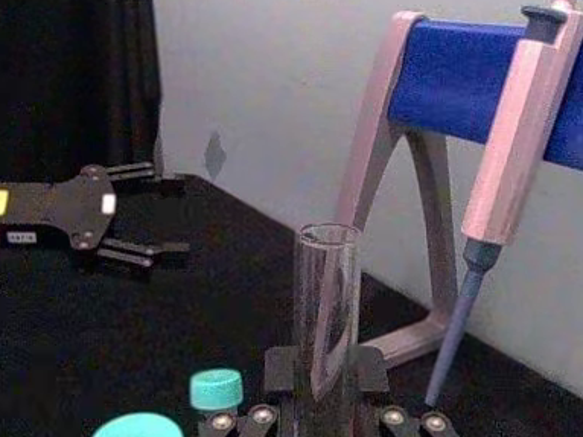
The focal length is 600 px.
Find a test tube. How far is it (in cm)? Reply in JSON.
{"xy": [324, 259], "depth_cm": 13.7}
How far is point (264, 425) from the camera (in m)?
0.13
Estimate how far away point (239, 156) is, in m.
0.84
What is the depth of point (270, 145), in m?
0.77
